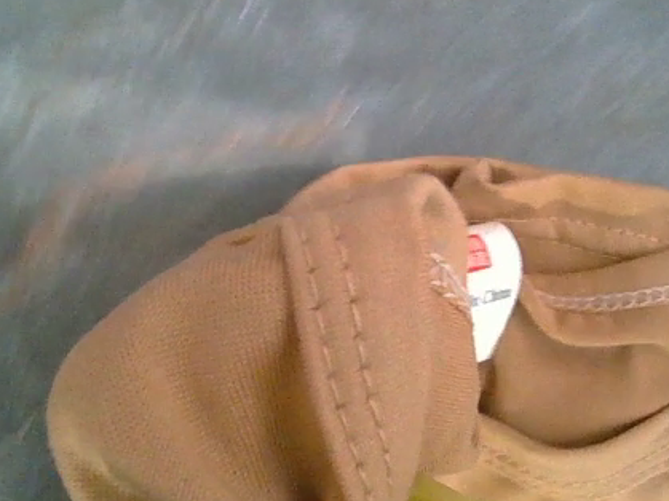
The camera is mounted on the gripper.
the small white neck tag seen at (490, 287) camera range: 0.122 m
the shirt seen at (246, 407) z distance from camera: 0.065 m
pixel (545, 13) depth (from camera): 0.205 m
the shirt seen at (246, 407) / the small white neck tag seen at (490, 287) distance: 0.070 m
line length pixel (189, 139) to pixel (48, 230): 0.037 m
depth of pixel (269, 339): 0.067 m
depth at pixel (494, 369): 0.132 m
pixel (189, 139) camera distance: 0.146 m
